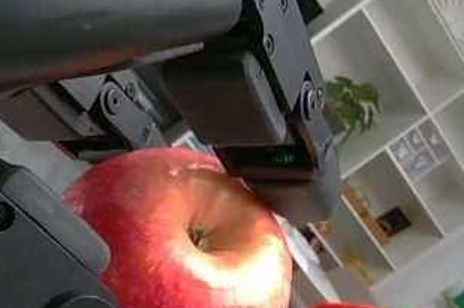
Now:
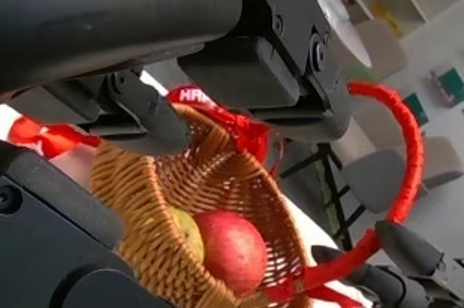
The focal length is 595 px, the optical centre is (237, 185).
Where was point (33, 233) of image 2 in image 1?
on the gripper
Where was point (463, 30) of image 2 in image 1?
[432, 279]
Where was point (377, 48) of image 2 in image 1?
[349, 294]
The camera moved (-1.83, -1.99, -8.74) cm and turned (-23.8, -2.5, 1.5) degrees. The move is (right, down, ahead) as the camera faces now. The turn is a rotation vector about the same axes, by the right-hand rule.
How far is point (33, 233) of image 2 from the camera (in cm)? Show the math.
Same point in image 1: it moves with the camera, so can't triangulate
Depth by eye ≈ 9.5 cm
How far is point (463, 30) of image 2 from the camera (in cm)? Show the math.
Same point in image 1: (432, 279)
Lens distortion: small
With the camera's turn undone = (432, 279) rotated by (23.8, 2.5, -1.5) degrees = (466, 21)
Shift in y = 21 - 30 = -9 px, too small to triangulate
Depth by eye ≈ 365.4 cm
